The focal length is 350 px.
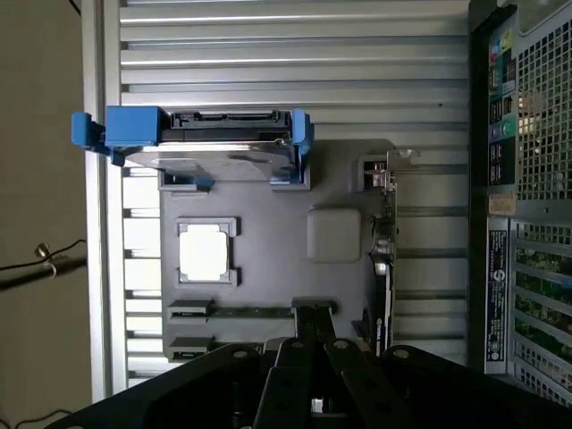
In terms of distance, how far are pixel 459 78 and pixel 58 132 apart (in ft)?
4.36

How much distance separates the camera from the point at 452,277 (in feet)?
1.08

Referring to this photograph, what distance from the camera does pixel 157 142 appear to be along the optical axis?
174mm

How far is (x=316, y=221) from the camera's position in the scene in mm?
186

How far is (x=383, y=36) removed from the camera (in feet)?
1.06

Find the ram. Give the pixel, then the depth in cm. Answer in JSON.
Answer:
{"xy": [246, 314], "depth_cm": 32.5}

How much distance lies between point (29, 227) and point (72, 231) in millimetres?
170

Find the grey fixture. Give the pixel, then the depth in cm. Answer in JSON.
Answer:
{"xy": [268, 267], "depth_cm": 32.7}

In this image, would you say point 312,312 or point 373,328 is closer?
point 312,312

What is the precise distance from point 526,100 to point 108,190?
1.193 ft

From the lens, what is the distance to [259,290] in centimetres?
32.8

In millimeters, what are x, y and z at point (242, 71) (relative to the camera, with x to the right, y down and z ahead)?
(-40, -139, 330)

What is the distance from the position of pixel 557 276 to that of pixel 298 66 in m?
0.27

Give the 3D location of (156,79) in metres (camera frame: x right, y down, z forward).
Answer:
(-0.123, -0.133, 0.334)

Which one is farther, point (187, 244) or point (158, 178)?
point (187, 244)

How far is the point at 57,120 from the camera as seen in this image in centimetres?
122.6

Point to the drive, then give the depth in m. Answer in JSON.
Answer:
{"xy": [206, 148], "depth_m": 0.179}

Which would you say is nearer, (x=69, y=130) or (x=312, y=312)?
(x=312, y=312)

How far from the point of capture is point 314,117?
329 millimetres

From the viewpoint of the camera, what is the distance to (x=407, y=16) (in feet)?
1.06
